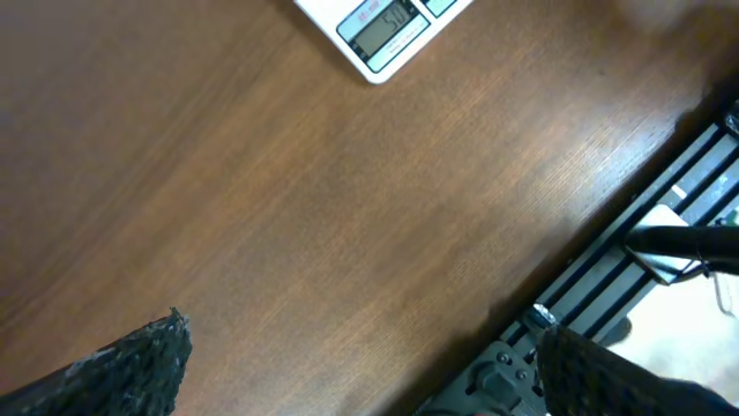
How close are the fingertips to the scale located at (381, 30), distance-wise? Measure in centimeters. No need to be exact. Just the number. 31
